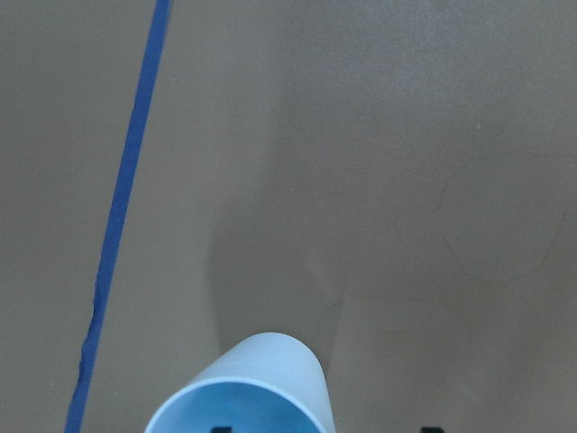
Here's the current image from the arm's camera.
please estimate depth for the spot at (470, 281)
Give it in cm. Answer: Around 22.0 cm
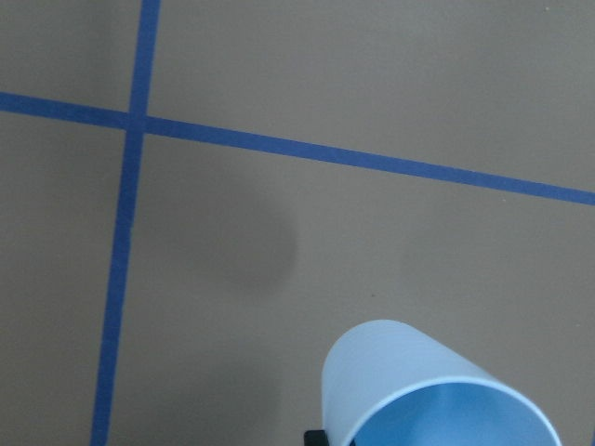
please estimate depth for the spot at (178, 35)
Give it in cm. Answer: Around 25.1 cm
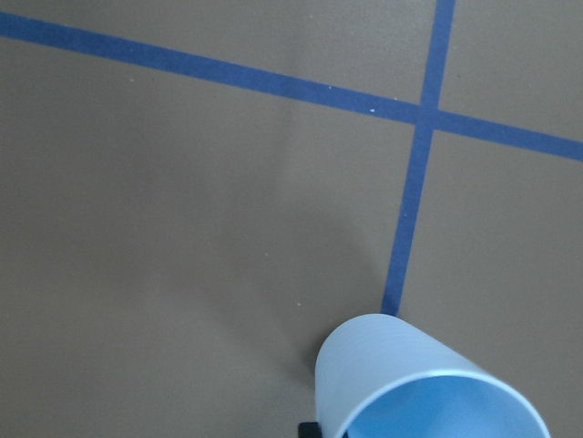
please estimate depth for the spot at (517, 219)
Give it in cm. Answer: Around 22.6 cm
